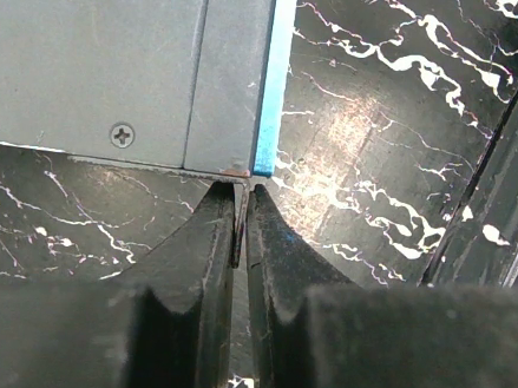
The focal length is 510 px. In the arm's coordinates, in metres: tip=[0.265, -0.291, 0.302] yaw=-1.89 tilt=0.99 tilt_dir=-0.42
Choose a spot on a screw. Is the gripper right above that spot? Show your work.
Screw: pixel (122, 133)
Going straight down, the gripper lands at: (191, 182)
Offset right in the image ≈ -0.031 m
Offset up in the image ≈ 0.013 m
Image right, in the arm's axes = (cos(yaw), sin(yaw)) = (cos(-1.89), sin(-1.89)) = (-0.314, -0.949)
Image up, in the arm's axes = (-sin(yaw), cos(yaw)) = (0.949, -0.314)
Move = offset right × image right + offset up × image up = -0.031 × (-0.314, -0.949) + 0.013 × (0.949, -0.314) = (0.022, 0.025) m
New position = tip + move = (0.265, -0.291) + (0.022, 0.025) = (0.287, -0.266) m
Distance to move = √(0.022² + 0.025²) = 0.033 m
Lined up (within 0.02 m)? 0.033 ≥ 0.02, so no
